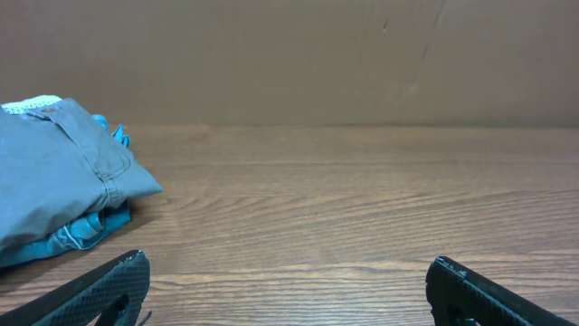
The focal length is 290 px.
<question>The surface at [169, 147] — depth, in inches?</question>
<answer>Approx. 20.0 inches.</answer>
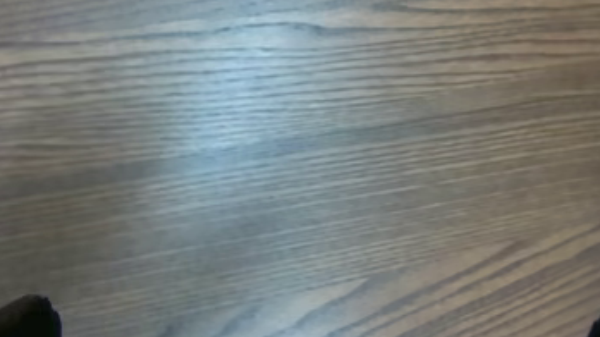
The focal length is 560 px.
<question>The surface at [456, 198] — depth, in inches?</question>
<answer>Approx. 14.0 inches.</answer>
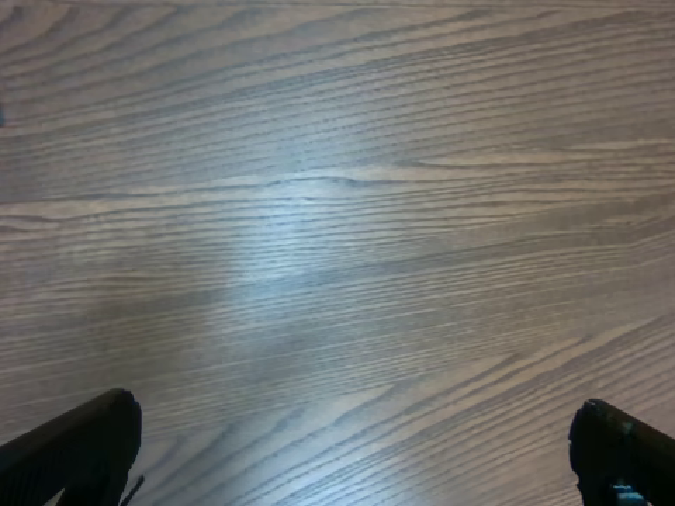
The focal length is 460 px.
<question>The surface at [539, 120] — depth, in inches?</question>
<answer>Approx. 14.9 inches.</answer>
